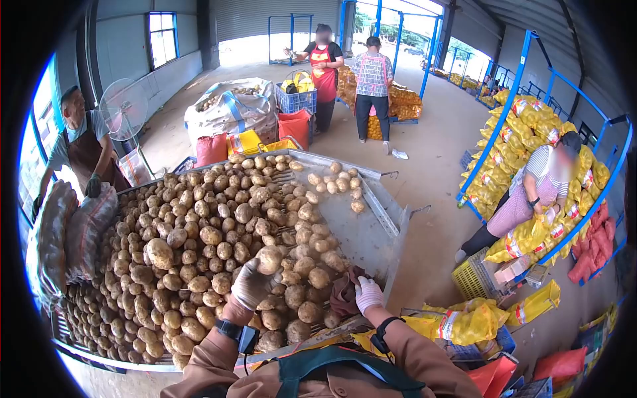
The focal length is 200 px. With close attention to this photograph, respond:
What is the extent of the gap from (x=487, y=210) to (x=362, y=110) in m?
2.115

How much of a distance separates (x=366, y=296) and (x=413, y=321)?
13.57 inches

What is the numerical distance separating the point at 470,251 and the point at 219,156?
101.64 inches

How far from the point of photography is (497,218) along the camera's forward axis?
130.7 cm

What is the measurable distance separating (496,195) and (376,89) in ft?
6.528

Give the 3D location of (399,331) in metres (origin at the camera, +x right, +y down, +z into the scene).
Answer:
(0.167, 0.322, 0.398)

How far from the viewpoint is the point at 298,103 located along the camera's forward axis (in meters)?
2.109

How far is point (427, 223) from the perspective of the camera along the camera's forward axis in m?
2.031

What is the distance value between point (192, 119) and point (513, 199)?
333.3 centimetres

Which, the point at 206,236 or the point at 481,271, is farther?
the point at 481,271

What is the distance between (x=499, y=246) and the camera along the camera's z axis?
117.6 centimetres

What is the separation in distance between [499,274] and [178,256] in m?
2.065

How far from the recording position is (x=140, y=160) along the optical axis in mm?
1491

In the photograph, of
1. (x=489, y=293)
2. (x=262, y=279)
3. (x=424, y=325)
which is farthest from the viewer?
(x=489, y=293)

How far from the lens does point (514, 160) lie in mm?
1491

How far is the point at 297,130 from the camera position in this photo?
1863 millimetres

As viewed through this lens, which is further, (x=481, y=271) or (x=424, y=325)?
(x=481, y=271)

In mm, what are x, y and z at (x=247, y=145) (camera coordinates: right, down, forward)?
(-734, -476, 1668)

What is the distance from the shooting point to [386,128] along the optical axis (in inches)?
103.81

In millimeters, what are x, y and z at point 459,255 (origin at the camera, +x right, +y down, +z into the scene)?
(1345, 587, 1763)

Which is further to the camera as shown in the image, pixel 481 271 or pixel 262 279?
pixel 481 271

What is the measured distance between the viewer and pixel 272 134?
225.7 cm

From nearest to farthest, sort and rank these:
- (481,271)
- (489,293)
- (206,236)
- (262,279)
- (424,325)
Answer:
(262,279) < (206,236) < (424,325) < (489,293) < (481,271)
